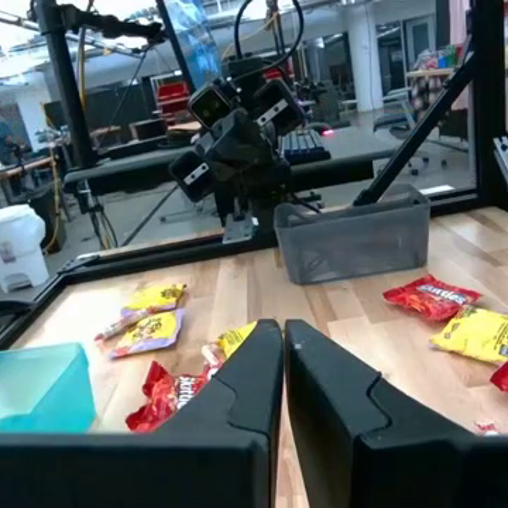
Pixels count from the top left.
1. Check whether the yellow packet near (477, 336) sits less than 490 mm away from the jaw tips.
Yes
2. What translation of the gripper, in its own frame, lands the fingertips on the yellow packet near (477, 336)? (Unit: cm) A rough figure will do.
The TCP reaches the yellow packet near (477, 336) after a tool-frame translation of 19 cm to the right, 14 cm down and 25 cm forward.
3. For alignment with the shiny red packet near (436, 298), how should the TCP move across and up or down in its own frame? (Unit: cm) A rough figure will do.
Go 19 cm to the right and 15 cm down.
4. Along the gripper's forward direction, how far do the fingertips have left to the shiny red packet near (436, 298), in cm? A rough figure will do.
Something like 34 cm.
